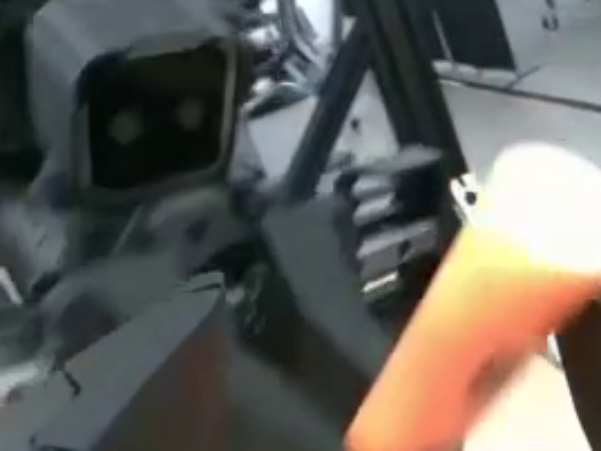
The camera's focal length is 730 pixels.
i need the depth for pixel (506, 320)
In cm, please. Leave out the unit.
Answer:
9.6
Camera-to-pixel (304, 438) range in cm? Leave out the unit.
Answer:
13.4
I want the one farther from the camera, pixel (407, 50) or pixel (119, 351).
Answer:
pixel (407, 50)
